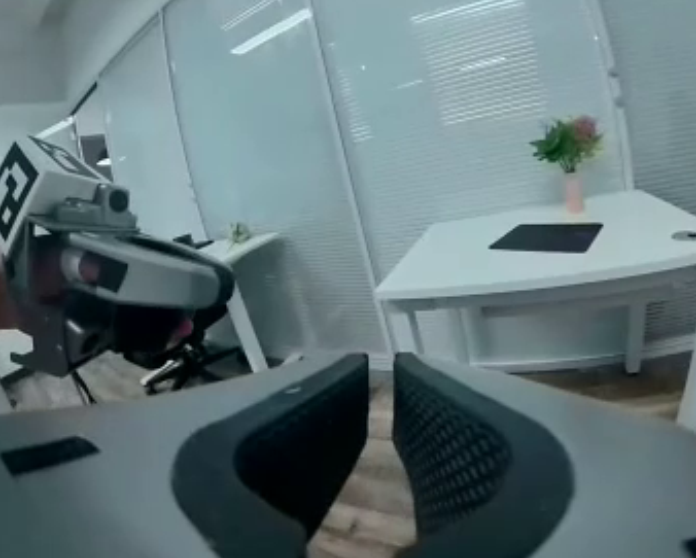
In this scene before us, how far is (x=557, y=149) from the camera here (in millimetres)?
729

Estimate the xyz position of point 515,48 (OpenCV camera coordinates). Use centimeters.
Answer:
(59.3, -80.2, 80.5)

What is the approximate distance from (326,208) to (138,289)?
132.5cm

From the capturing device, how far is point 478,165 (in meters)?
1.057

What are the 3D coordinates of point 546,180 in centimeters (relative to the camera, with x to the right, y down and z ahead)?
(73.2, -33.9, 96.3)

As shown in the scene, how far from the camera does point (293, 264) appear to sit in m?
1.698

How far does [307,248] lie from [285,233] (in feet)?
0.497

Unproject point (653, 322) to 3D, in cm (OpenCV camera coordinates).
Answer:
(128.5, 26.7, 99.9)

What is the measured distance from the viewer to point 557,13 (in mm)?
678

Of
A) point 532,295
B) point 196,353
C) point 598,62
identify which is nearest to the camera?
point 532,295

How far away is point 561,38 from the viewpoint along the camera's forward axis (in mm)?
715

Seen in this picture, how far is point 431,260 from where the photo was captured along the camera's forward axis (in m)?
0.835

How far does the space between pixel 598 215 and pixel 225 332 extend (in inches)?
91.21

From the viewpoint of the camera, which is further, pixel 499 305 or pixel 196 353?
pixel 196 353

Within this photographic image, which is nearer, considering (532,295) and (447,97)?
(532,295)

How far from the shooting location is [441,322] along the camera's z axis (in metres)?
1.400

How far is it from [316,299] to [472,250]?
41.92 inches

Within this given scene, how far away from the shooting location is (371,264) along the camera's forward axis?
1459 mm

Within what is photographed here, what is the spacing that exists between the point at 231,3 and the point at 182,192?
47.60 inches

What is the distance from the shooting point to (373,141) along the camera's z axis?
3.959ft

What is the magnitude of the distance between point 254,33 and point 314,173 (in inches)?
31.78

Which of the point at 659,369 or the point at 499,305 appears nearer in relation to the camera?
the point at 499,305

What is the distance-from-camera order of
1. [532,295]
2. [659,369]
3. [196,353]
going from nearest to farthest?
[532,295] < [659,369] < [196,353]
